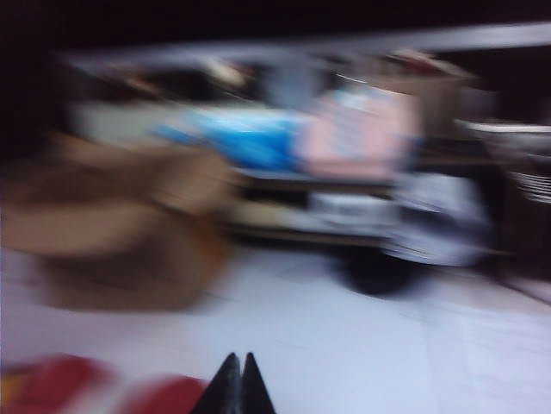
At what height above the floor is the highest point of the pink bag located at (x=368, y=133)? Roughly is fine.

Roughly 0.19 m.

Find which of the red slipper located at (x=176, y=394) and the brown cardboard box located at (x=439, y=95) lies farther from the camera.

The brown cardboard box.

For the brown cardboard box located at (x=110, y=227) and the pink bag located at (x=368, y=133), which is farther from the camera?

The pink bag.

